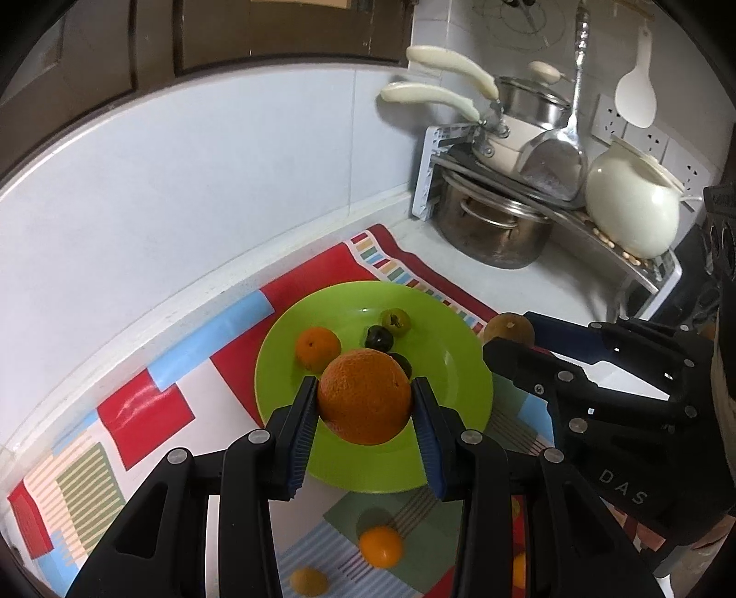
Which of the large orange at <364, 397> or the steel pot at <512, 239> would a compact lightbox more easily hold for photographing?

the large orange

After mirroring the image top-to-bottom, is the steel pot at <512, 239> on the right or left side?

right

